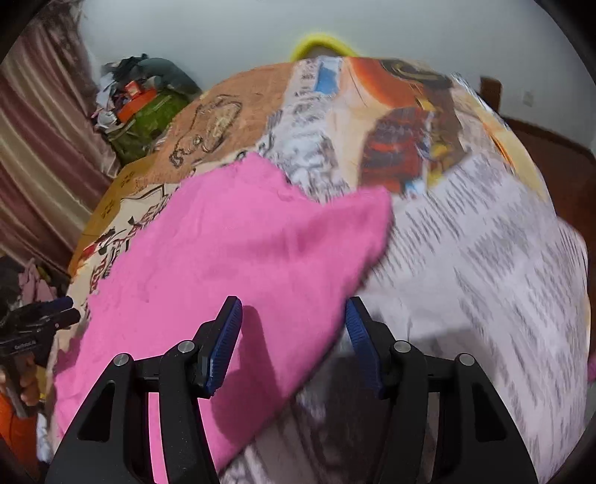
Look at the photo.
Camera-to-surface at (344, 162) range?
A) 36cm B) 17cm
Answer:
B
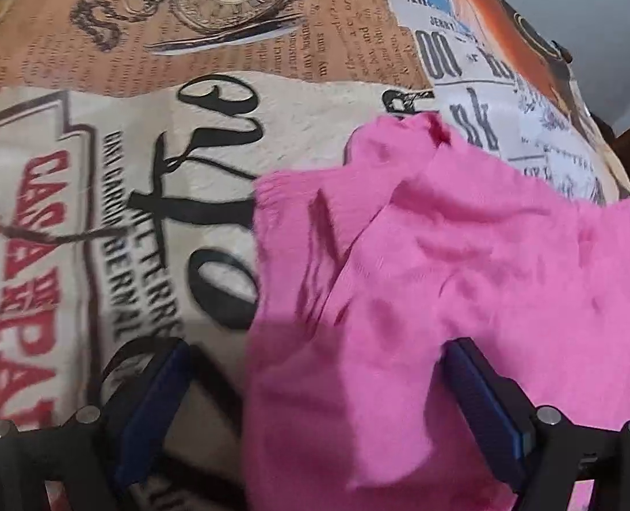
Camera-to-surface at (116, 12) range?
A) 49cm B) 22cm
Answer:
B
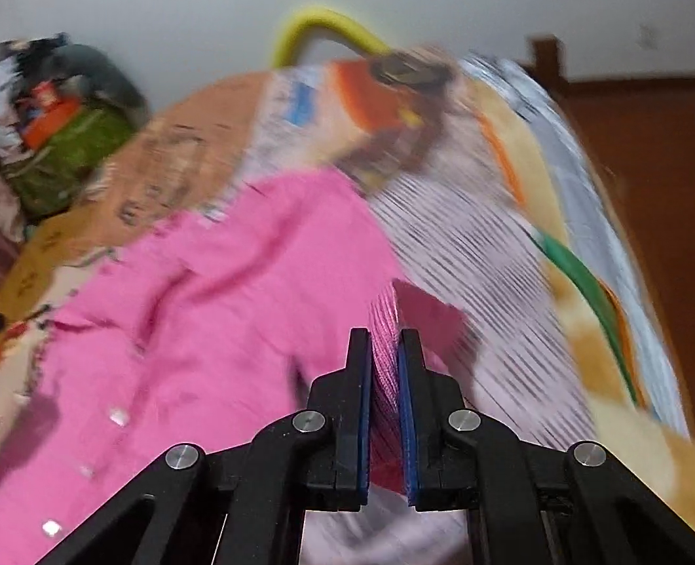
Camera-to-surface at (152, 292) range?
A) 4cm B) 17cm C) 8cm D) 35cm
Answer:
D
